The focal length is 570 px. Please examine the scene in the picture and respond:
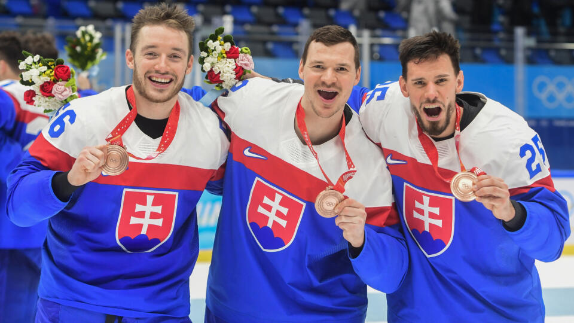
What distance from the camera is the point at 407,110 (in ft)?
9.75

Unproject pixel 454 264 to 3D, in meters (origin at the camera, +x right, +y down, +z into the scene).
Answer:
(0.83, 0.51, 2.84)

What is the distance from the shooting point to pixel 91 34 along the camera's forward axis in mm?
4754

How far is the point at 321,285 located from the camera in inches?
114

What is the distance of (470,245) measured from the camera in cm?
283

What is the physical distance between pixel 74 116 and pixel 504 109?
2123mm

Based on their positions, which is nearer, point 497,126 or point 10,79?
point 497,126

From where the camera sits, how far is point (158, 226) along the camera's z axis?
273cm

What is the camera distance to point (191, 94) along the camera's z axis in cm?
324

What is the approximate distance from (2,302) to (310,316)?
2.26m

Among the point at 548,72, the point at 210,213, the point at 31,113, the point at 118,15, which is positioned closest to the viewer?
the point at 31,113

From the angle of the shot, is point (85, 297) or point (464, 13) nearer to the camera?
point (85, 297)

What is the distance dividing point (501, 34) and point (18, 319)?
7807 millimetres

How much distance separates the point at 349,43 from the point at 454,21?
313 inches

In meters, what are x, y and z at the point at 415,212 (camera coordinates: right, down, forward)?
(0.66, 0.26, 2.91)

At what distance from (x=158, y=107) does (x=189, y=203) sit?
1.63 ft

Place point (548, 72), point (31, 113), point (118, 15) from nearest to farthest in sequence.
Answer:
point (31, 113) < point (548, 72) < point (118, 15)

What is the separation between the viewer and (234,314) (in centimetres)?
293

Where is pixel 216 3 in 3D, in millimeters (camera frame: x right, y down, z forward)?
(-1565, -3510, 12711)

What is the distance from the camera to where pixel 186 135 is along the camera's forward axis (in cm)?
285

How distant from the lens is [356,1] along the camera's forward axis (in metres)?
12.2

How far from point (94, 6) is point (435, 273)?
10.2 metres
